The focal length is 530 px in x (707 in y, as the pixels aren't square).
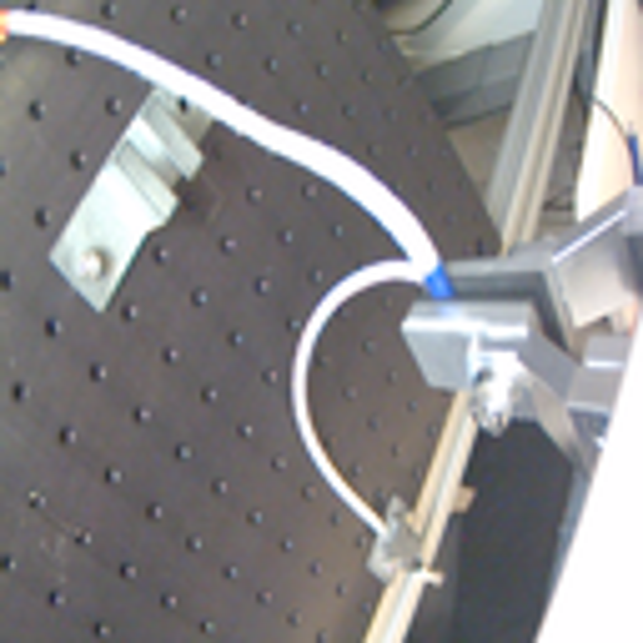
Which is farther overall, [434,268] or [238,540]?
[238,540]

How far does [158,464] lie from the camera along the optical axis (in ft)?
0.76

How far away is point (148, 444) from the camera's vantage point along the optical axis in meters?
0.23

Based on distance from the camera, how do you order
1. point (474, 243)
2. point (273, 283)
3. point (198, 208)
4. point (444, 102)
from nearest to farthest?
point (198, 208) → point (273, 283) → point (474, 243) → point (444, 102)

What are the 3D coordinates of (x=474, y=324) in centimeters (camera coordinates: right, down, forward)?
(3.6, 0.1, 11.8)

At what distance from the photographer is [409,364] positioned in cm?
33.1

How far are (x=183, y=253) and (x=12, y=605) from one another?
0.465 ft

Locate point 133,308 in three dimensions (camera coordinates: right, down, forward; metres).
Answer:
(-0.082, -0.004, 0.225)

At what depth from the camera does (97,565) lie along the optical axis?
0.700 feet

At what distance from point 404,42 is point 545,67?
610 millimetres

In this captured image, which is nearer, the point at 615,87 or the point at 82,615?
the point at 82,615

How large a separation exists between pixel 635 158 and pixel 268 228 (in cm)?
50.5

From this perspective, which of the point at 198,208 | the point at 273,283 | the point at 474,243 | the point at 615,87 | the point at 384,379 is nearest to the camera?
the point at 198,208

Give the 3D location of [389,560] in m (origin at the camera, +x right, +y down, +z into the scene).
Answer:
(0.045, 0.111, 0.312)

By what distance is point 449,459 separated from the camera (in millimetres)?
362

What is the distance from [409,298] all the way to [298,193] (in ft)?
0.31

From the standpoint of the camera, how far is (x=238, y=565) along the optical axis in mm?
258

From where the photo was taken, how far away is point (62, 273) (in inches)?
8.05

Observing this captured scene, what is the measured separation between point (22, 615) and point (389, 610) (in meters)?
0.23

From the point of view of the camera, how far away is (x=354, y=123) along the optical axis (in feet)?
0.99

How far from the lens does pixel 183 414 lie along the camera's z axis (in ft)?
0.79

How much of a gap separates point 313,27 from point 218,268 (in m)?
0.12

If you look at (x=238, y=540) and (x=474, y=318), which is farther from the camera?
(x=238, y=540)
